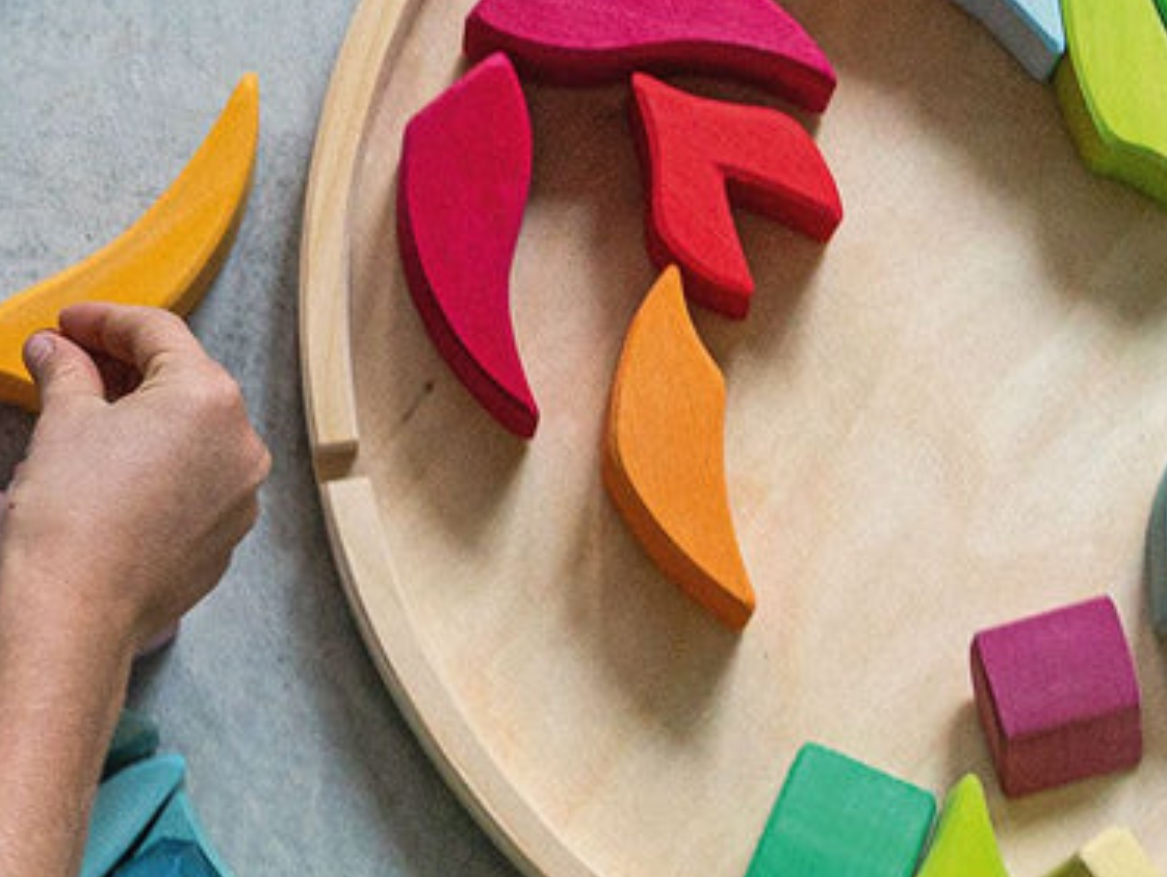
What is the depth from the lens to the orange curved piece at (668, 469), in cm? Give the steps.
Edges: (673, 264), (723, 623)
Actual size across the line of sight ~ 12.2 cm
Apparent size = sqrt((723 - 673)**2 + (623 - 264)**2) = 362 px
Focal length ~ 2610 px
Distance from the camera = focal length * actual size / apparent size = 2610 * 12.2 / 362 = 88.0 cm
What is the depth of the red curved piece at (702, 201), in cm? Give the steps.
Edges: (732, 101), (732, 319)
Actual size across the line of sight ~ 7.4 cm
Apparent size = 319 - 101 = 218 px
Distance from the camera = focal length * actual size / apparent size = 2610 * 7.4 / 218 = 88.6 cm
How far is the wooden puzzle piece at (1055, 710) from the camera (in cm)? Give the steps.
Edges: (1036, 614), (1081, 783)
Actual size across the line of sight ~ 5.9 cm
Apparent size = sqrt((1081 - 1036)**2 + (783 - 614)**2) = 175 px
Distance from the camera = focal length * actual size / apparent size = 2610 * 5.9 / 175 = 88.0 cm
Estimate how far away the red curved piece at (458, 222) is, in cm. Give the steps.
Edges: (499, 53), (506, 430)
Actual size across the line of sight ~ 12.8 cm
Apparent size = sqrt((506 - 499)**2 + (430 - 53)**2) = 377 px
Distance from the camera = focal length * actual size / apparent size = 2610 * 12.8 / 377 = 88.6 cm
